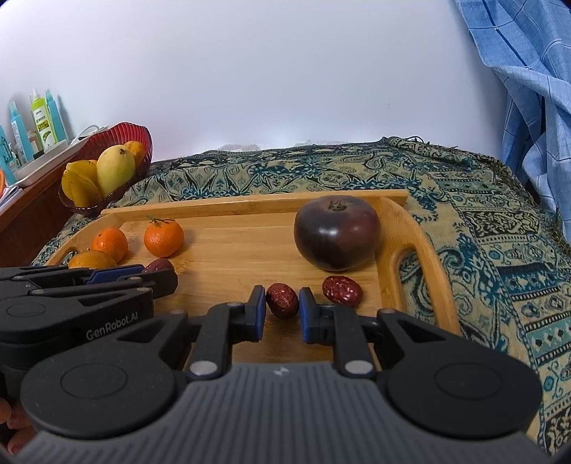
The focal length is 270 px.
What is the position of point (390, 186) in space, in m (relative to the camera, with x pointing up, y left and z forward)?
(0.051, -0.132, 0.307)

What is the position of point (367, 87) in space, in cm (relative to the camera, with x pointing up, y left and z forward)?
(29.0, -17.5, 47.3)

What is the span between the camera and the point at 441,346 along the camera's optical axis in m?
0.059

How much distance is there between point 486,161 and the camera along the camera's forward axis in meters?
0.360

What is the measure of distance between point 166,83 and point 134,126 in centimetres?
14.0

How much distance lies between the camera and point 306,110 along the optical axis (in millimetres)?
524

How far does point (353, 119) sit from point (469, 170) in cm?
27.1

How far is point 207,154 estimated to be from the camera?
0.525 metres

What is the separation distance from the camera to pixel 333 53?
44.3cm

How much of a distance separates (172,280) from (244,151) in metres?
0.436

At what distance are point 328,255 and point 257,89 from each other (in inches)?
18.15

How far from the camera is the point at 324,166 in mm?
384

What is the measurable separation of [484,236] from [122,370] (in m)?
0.299

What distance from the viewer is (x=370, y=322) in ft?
0.296

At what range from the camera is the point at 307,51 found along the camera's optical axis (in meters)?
0.447

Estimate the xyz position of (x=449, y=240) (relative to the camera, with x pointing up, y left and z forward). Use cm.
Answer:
(-1.2, -15.8, 21.7)

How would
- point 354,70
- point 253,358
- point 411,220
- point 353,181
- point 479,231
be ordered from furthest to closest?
1. point 354,70
2. point 353,181
3. point 479,231
4. point 411,220
5. point 253,358

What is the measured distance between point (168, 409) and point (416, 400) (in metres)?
0.052

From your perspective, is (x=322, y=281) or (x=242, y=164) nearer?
(x=322, y=281)

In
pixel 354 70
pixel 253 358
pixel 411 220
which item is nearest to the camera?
pixel 253 358

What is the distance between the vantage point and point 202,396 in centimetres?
4.6

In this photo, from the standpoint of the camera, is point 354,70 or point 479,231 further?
point 354,70
